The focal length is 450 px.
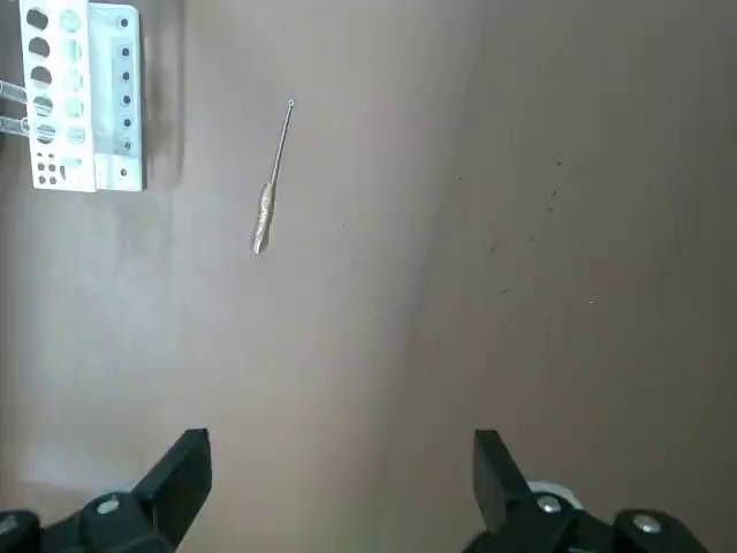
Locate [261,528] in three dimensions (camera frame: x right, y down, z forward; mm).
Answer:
(-161, 373, 661)

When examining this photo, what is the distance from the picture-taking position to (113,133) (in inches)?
21.56

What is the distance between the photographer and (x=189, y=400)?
63.0 cm

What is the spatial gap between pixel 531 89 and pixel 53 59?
532 millimetres

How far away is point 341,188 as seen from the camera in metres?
0.565

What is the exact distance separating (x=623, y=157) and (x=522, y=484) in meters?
0.545

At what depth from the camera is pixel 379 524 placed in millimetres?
649

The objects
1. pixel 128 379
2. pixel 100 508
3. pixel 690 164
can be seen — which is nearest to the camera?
pixel 100 508

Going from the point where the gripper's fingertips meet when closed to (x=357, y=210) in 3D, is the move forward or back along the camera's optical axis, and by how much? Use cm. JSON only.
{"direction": "forward", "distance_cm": 41.3}

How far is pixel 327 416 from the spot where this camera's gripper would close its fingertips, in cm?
49.0

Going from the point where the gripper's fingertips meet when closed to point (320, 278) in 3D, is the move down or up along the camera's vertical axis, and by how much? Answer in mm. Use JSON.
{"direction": "up", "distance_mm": 55}

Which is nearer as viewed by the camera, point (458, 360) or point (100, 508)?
point (100, 508)

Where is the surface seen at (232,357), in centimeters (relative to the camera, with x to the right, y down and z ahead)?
(-19.0, 11.0, 61.5)

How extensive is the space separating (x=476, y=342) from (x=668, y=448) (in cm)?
30.5

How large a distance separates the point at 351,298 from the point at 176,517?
471 mm

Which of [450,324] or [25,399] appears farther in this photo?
[25,399]

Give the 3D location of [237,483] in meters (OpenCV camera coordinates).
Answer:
(-0.194, 0.300, 0.650)

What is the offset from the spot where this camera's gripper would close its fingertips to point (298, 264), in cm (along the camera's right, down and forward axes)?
(-8.5, -7.3, 43.0)

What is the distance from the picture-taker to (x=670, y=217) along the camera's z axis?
1.802 ft

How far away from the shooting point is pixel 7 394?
644mm

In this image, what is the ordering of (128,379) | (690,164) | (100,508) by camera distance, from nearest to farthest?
(100,508)
(690,164)
(128,379)

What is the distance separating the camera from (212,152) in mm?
566

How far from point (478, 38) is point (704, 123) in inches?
11.34

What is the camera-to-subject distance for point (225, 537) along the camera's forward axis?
667mm

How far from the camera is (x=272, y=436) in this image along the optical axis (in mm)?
633

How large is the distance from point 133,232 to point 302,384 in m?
0.305
